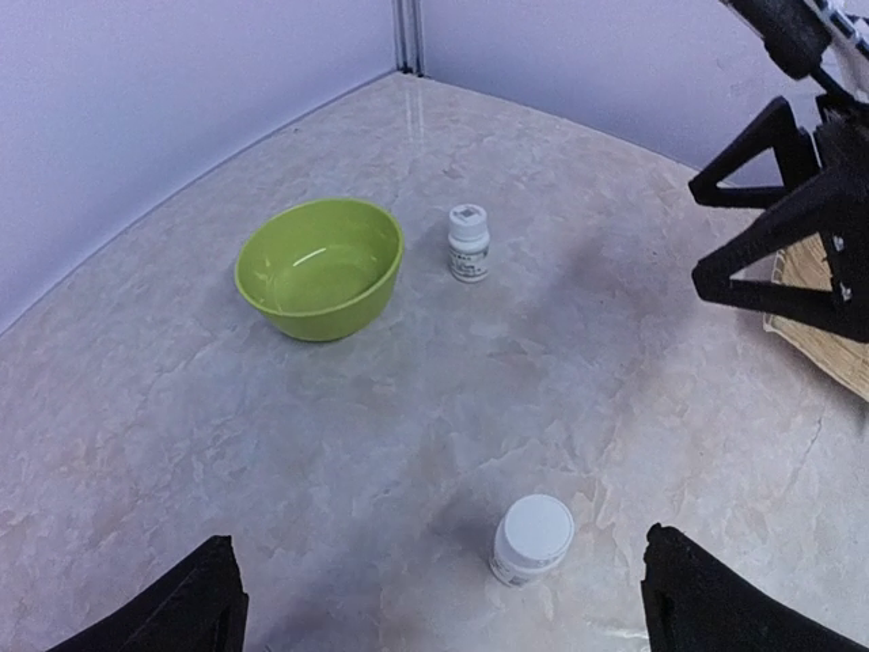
Suppose the lens is sharp at the distance of the lid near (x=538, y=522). Is the small white bottle near (x=469, y=227) blurry from being behind the focus or in front of the focus? behind the focus
Would it be accurate to say the small white bottle near (x=469, y=227) is farther from the camera than the lid? yes
If held right in front of the wrist camera, which would block more of the view, the lid or the bowl near (x=318, y=268)? the bowl
